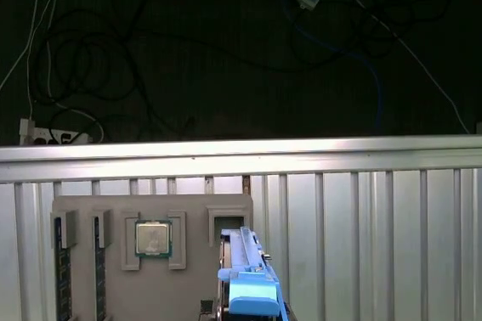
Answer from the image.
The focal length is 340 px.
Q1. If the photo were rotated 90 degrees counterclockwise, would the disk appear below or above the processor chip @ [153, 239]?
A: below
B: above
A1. B

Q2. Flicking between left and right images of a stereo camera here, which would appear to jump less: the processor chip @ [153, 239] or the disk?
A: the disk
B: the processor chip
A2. B

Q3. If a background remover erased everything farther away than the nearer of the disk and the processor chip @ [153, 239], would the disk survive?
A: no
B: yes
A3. B

